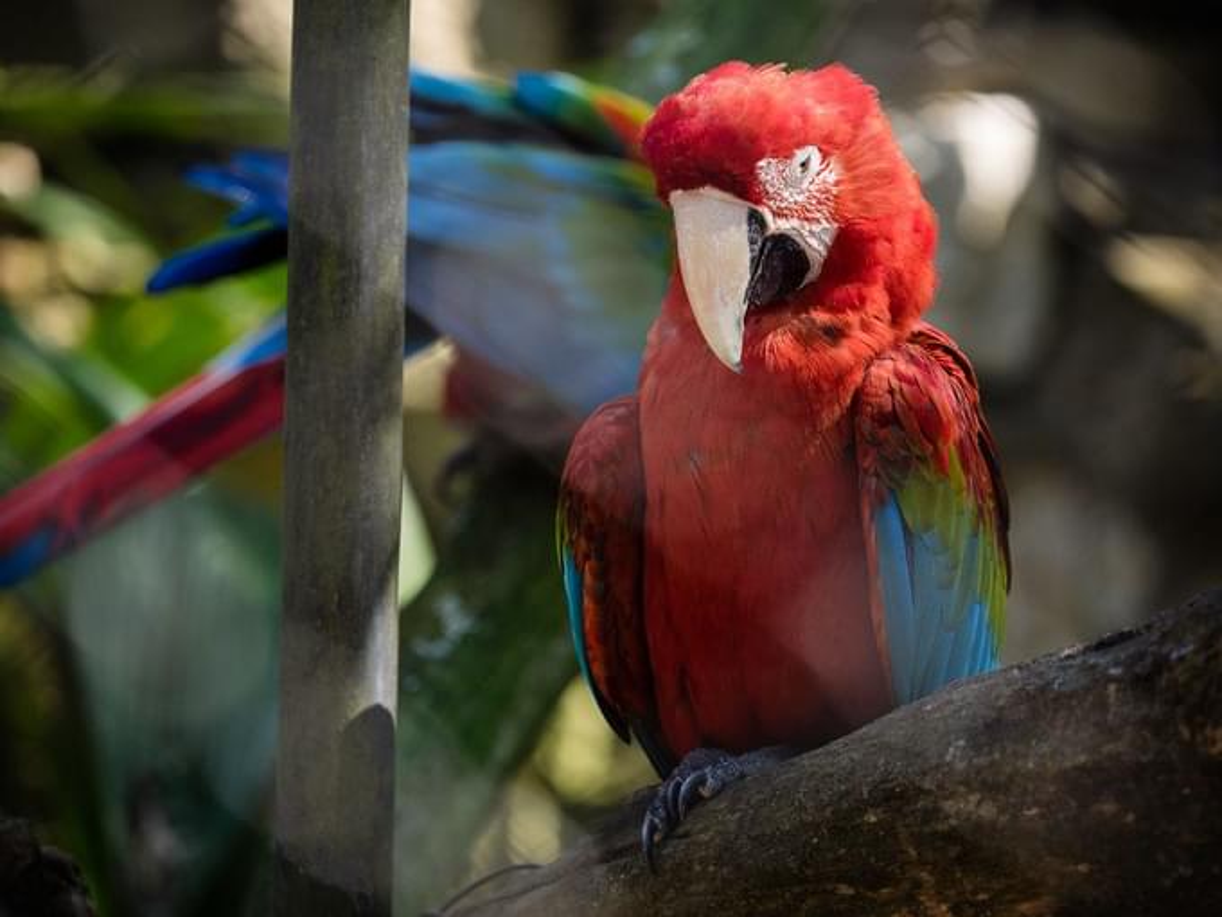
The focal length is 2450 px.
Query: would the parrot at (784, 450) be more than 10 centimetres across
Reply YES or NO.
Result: YES
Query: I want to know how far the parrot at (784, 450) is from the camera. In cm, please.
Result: 108.7 centimetres
